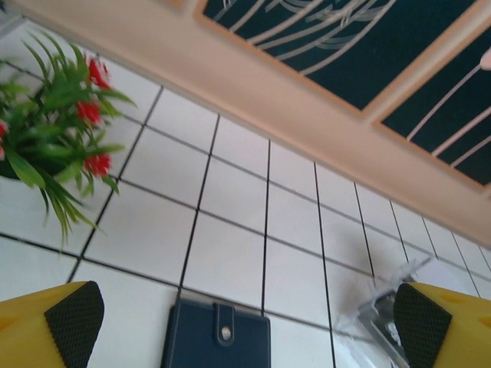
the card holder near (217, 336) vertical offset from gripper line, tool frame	7.1 inches down
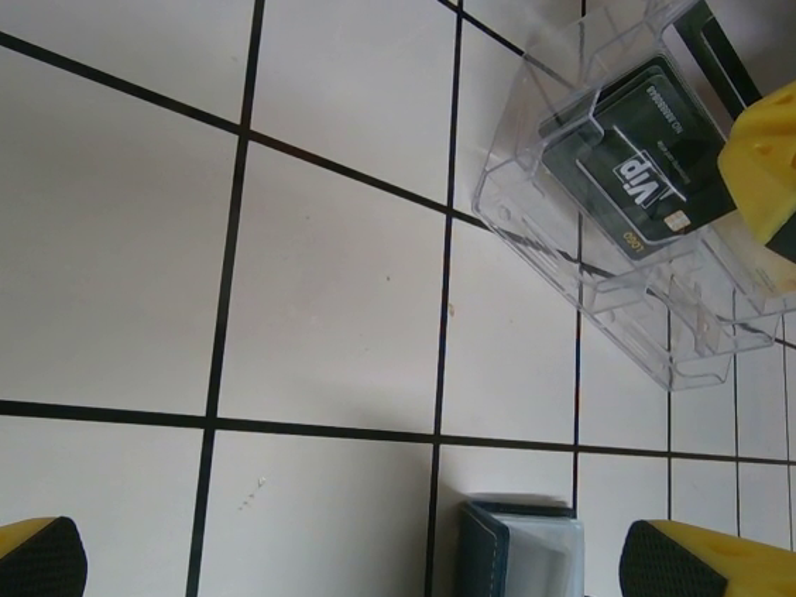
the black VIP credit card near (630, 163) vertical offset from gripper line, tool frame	1.4 inches up
